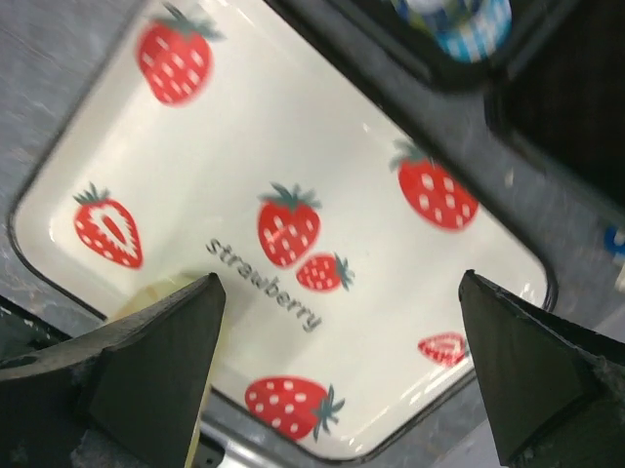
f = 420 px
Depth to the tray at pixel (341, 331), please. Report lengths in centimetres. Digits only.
34.6

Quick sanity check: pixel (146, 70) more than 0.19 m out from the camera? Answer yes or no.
yes

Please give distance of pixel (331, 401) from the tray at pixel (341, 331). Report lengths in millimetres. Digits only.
73

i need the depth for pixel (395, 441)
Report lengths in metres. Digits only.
0.365

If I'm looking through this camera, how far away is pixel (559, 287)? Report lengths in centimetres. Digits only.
31.8

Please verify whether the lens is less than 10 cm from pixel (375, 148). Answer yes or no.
no

